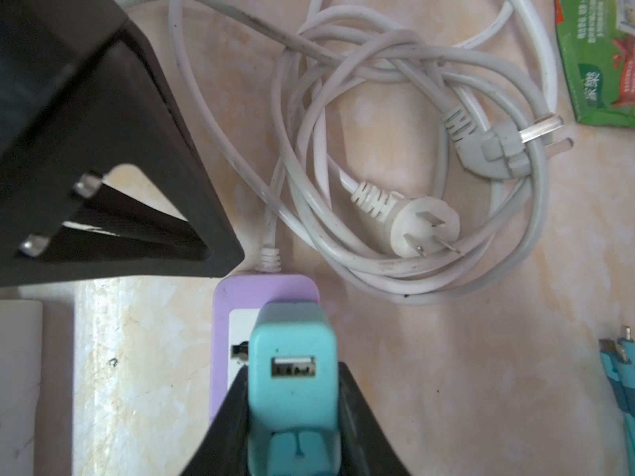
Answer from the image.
1. Along the viewing direction, how far away is the surface at column 180, row 49? I need it in m.
0.131 meters
2. Which is closest to the camera between the teal plug at column 293, row 371 and the surface at column 45, row 447?
The teal plug at column 293, row 371
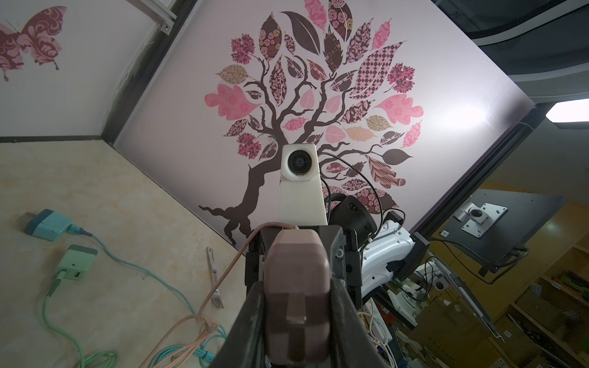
3. Along the viewing direction, how far away is the pale pink charger block at column 296, row 261? I need it in m.
0.086 meters
4. Which is closest to the camera between the surface at column 453, row 195 and the surface at column 55, row 43?
The surface at column 55, row 43
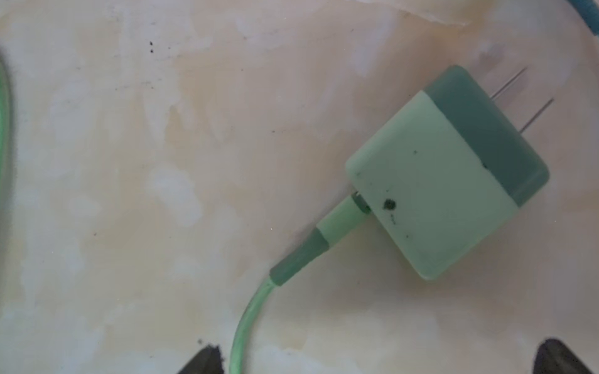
5. Along the viewing direction, how far away is the green plug at column 445, row 171? I need it in m.
0.112 meters
6. Which is closest to the camera between the table at column 118, row 94 and the surface at column 363, row 15?
The surface at column 363, row 15
